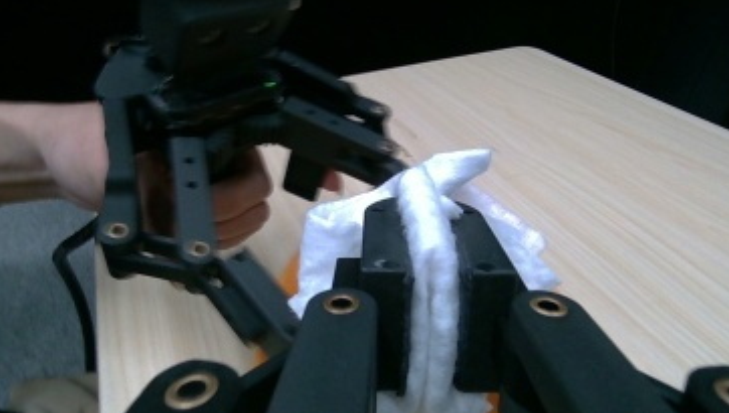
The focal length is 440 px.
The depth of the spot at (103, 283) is 11.3 in.
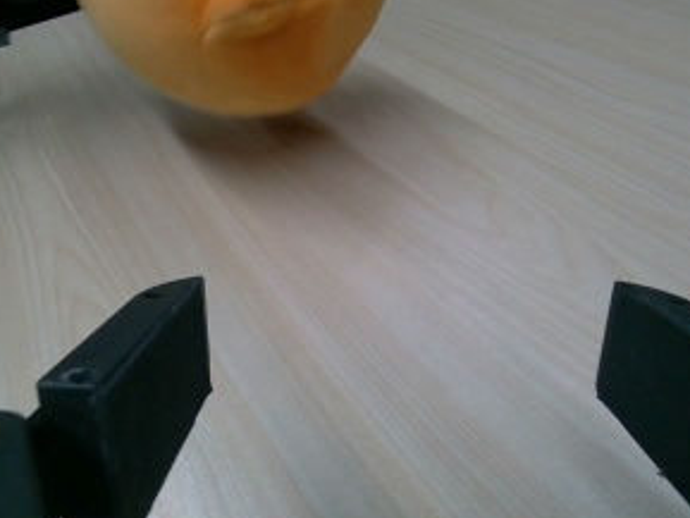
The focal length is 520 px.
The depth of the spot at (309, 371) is 7.4 in.
